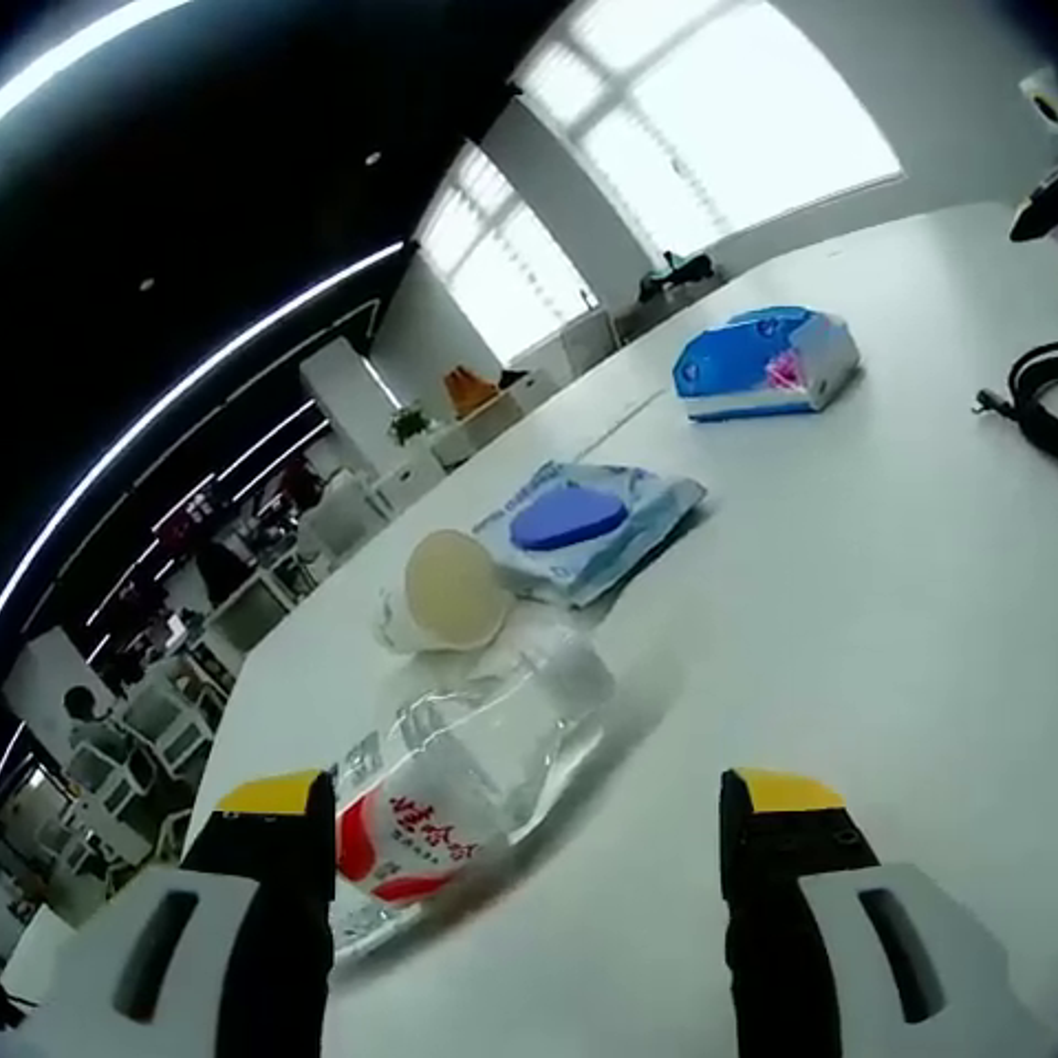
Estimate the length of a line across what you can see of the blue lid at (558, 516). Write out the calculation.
Real size ≈ 8.8 cm
Edges: (510, 531), (620, 498)
Apparent size = √((620 - 510)² + (531 - 498)²) = 115 px
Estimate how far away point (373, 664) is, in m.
0.38
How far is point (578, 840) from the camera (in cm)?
13.8
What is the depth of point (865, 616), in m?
0.14
